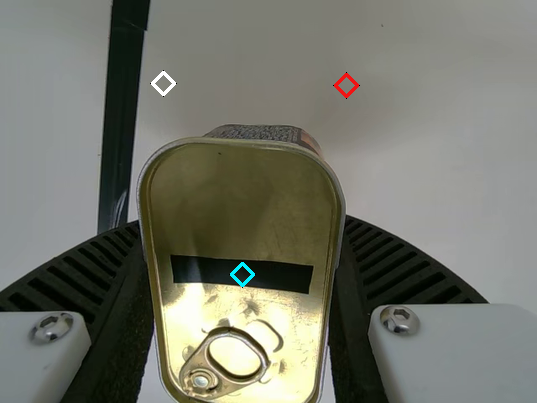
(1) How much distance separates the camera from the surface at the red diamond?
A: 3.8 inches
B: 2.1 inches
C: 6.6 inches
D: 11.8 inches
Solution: C
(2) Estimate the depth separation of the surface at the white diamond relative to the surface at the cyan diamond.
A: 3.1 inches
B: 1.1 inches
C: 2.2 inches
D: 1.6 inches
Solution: A
